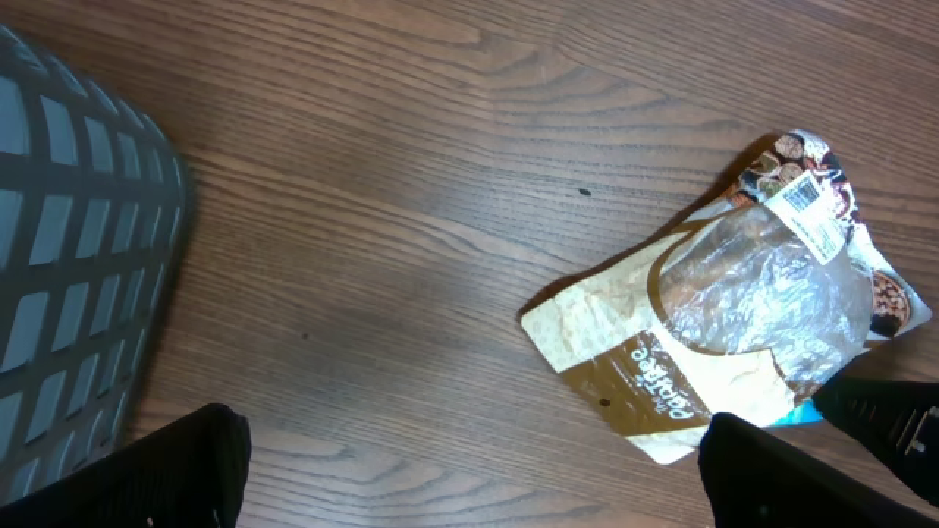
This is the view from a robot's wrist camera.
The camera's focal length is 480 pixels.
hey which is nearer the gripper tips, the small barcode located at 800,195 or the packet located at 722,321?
packet
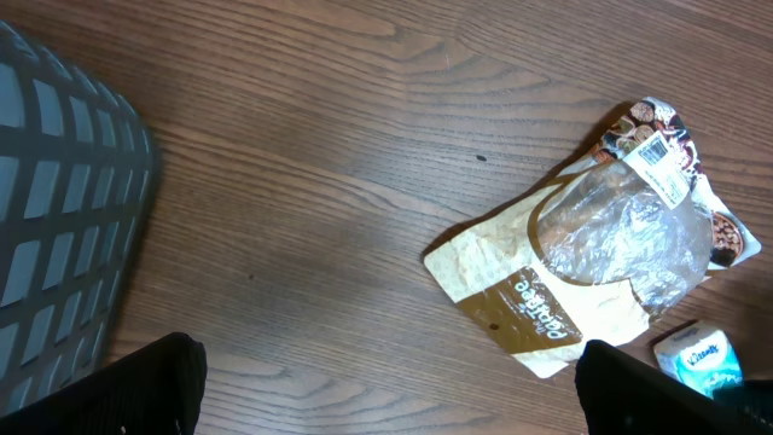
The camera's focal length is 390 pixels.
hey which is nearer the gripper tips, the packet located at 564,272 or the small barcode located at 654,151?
packet
